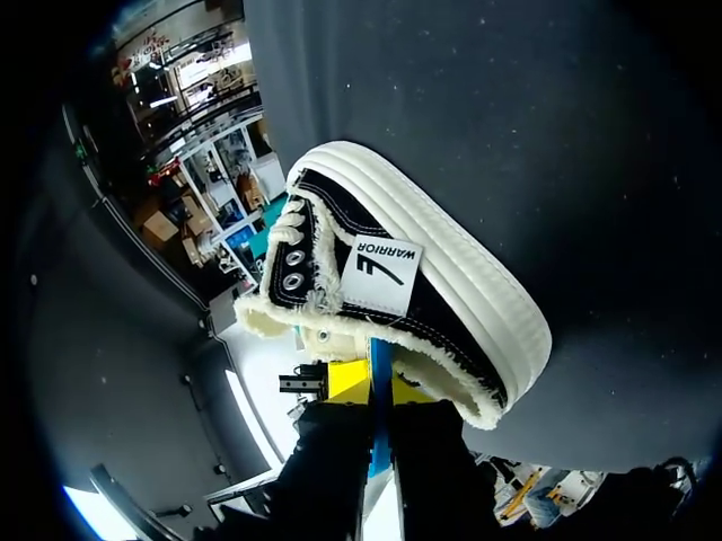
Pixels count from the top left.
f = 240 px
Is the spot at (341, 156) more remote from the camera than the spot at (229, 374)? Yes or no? no
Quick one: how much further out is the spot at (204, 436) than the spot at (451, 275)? 2.021 m
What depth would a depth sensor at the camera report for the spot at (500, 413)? 0.083 m
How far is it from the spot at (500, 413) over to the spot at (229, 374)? 3.822 m
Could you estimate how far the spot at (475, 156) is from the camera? 0.083 m
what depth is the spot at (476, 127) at 0.073 m
